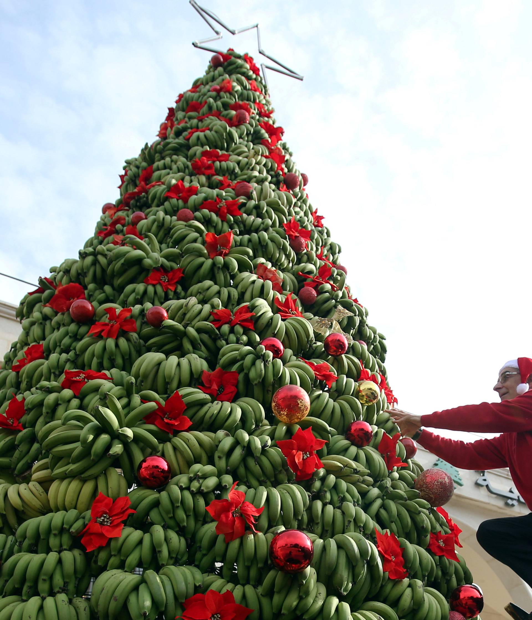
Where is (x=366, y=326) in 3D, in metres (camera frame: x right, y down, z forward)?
(0.74, 0.12, 3.70)

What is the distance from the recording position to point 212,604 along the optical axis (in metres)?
1.96

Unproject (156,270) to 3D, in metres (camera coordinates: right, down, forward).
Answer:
(-0.69, -0.25, 3.19)

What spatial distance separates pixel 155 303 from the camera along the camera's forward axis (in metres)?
3.09

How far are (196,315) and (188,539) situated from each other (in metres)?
1.20

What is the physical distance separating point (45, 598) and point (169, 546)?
1.65ft

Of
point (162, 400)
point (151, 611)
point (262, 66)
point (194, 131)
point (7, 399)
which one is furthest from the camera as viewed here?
point (262, 66)

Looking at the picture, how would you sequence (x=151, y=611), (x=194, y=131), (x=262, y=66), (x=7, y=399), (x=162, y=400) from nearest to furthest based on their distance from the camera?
(x=151, y=611) < (x=162, y=400) < (x=7, y=399) < (x=194, y=131) < (x=262, y=66)

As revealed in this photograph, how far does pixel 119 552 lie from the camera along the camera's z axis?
2080mm

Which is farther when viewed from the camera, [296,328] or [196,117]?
[196,117]

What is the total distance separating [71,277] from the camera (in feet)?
11.0

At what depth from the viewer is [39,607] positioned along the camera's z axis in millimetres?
1930

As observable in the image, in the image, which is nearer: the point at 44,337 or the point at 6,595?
the point at 6,595

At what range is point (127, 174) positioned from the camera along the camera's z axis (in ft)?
16.6

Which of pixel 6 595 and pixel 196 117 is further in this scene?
pixel 196 117

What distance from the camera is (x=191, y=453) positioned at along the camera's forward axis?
2.40 meters

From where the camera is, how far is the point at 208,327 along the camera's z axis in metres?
2.83

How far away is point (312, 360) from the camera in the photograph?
3068mm

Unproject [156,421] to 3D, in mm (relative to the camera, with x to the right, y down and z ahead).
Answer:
(-526, 537, 2438)

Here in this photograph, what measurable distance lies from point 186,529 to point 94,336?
122cm

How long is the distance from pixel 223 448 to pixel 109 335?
96 centimetres

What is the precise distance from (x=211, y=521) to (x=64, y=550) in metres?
0.61

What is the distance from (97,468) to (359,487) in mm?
1293
